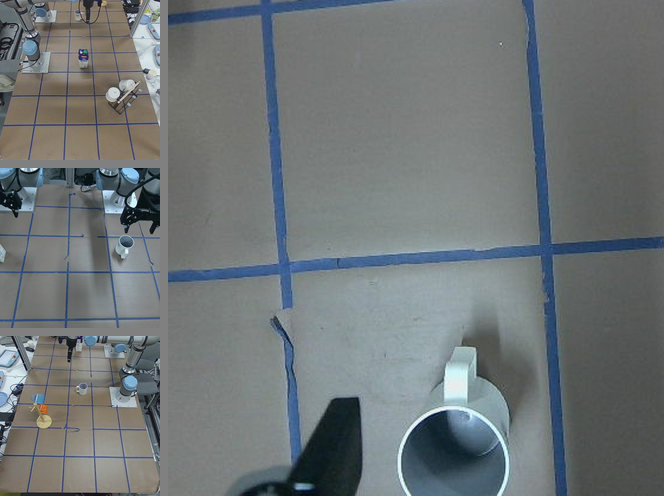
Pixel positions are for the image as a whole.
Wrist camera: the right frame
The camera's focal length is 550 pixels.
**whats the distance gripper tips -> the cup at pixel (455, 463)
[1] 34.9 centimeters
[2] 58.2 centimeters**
1

